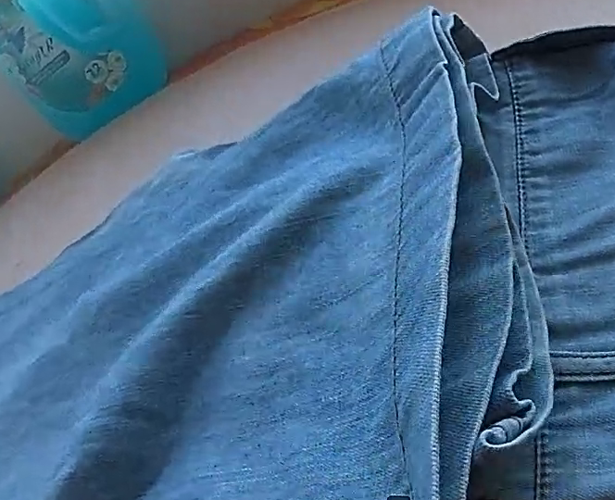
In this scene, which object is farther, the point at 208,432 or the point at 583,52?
the point at 583,52

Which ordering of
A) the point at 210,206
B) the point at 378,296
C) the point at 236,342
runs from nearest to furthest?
the point at 378,296, the point at 236,342, the point at 210,206

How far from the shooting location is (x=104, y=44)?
0.541 meters

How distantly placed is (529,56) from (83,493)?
0.837 ft

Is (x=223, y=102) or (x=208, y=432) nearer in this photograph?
(x=208, y=432)

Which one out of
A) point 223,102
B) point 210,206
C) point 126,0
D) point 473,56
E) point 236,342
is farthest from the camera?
point 126,0

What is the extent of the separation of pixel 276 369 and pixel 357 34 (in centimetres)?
33.0

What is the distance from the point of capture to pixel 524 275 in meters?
0.164

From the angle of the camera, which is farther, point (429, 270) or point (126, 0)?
point (126, 0)

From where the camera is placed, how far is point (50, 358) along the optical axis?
274 mm

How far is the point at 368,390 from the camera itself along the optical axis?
15.6 cm

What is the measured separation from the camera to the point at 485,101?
0.218 meters

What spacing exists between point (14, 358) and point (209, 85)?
0.960 feet

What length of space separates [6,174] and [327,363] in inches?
28.10

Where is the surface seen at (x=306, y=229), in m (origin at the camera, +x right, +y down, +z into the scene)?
(-0.001, -0.008, 0.209)

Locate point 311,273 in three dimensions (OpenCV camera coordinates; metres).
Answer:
(0.001, 0.008, 0.198)

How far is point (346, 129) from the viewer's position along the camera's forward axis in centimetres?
23.8

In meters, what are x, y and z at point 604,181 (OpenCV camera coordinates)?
(0.105, -0.029, 0.188)

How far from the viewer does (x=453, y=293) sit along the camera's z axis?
0.155 metres

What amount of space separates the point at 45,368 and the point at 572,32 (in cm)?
29.5

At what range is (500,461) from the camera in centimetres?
13.3

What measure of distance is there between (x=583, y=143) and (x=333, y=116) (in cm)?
10.4

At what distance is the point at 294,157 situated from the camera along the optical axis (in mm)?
251
